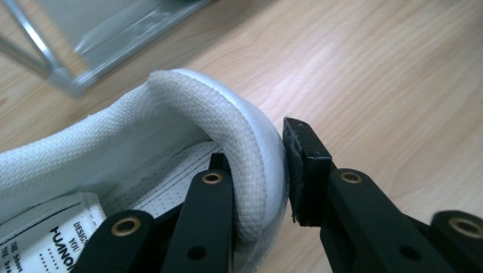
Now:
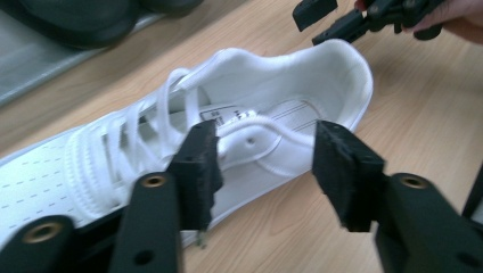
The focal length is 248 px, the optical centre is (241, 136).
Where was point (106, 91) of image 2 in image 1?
[220, 42]
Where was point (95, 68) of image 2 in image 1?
[207, 18]
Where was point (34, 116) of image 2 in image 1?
[158, 66]
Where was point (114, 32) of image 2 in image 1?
out of view
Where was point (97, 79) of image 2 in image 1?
[210, 29]
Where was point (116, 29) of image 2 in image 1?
out of view
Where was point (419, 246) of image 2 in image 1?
on the gripper
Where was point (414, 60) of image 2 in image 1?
out of view
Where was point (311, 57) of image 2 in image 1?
moved
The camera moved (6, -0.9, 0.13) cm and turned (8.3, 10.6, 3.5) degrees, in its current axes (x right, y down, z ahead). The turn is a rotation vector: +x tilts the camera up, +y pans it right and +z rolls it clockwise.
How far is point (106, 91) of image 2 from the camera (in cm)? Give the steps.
In image 1: (220, 42)
Lens distortion: small
Without the rotation = (220, 42) rotated by (-8.3, -10.6, -3.5) degrees = (170, 82)
Disparity in x = 170 - 106 = 64 px
Pixels from centre = 170 - 241 = -71 px
Depth = (focal length * move right - pixels from centre * move ahead) / disparity = (248 * 6 - (-71) * 0.13) / 64 = (1488 - (-9.23)) / 64 = 1497.23 / 64 = 23.4 cm
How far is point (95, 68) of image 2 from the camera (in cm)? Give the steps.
In image 1: (207, 18)
Lens distortion: small
Without the rotation = (207, 18) rotated by (-8.3, -10.6, -3.5) degrees = (156, 59)
Disparity in x = 156 - 95 = 61 px
Pixels from centre = 156 - 241 = -85 px
Depth = (focal length * move right - pixels from centre * move ahead) / disparity = (248 * 6 - (-85) * 0.13) / 61 = (1488 - (-11.05)) / 61 = 1499.05 / 61 = 24.6 cm
